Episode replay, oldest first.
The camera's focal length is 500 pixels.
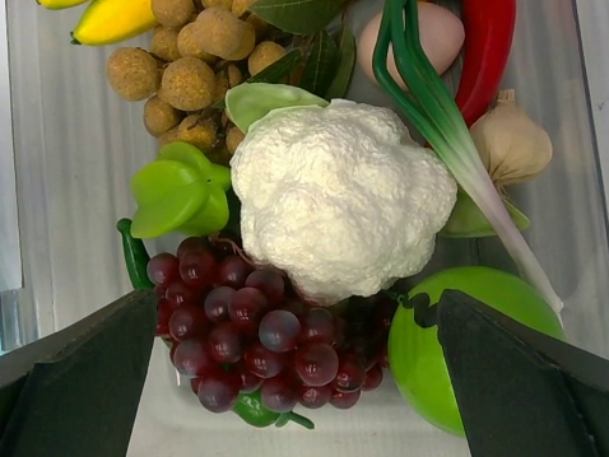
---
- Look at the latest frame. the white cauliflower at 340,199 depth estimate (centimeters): 23.2
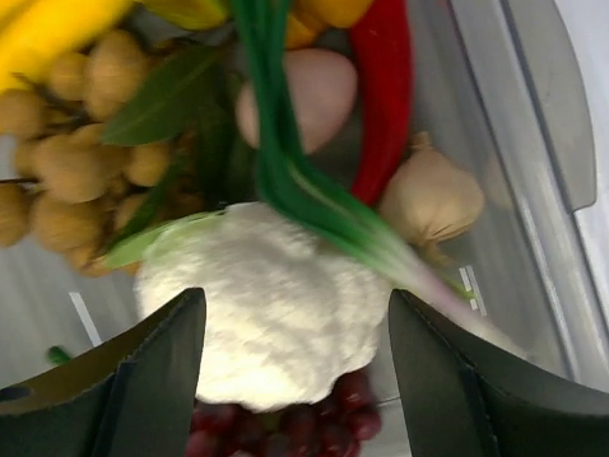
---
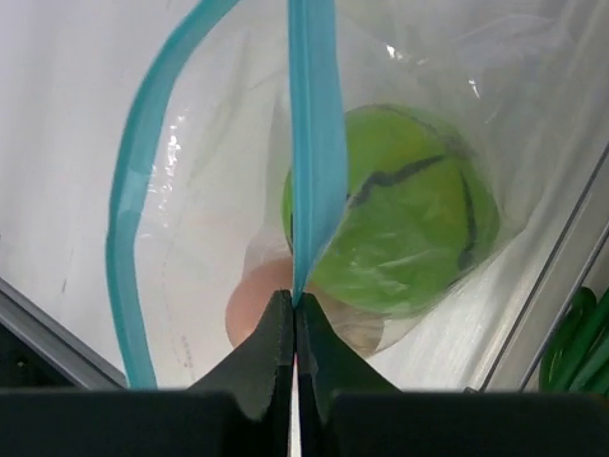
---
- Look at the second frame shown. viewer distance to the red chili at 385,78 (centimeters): 22.3
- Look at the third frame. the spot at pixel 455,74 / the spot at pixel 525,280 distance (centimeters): 11.9
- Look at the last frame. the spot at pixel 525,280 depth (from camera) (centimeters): 27.4
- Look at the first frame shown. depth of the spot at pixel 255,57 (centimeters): 27.2
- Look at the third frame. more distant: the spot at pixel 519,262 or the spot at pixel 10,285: spot at pixel 10,285
